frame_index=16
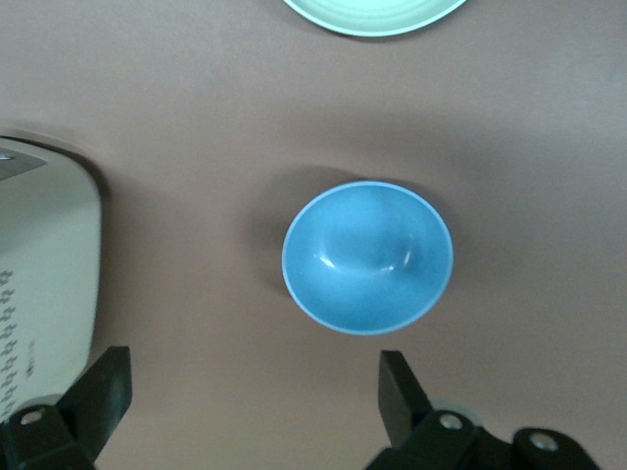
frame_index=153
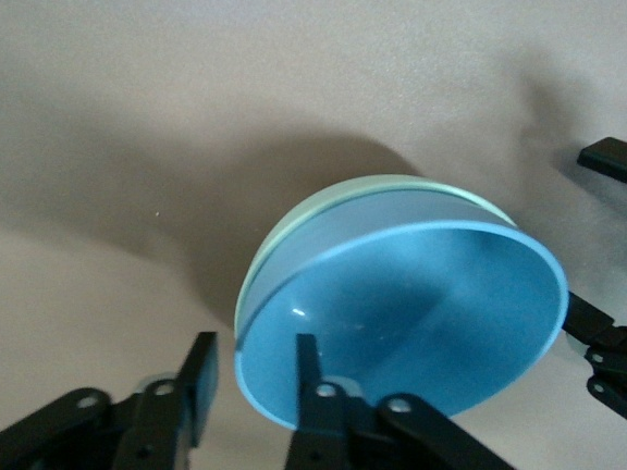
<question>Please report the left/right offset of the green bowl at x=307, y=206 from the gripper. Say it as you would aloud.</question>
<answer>Right by two centimetres</answer>
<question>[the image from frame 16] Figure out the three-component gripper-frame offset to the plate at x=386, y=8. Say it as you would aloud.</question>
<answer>Right by nine centimetres; up by twenty centimetres; forward by seventeen centimetres</answer>
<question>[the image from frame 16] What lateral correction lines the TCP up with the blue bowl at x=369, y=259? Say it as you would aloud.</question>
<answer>Right by nine centimetres</answer>
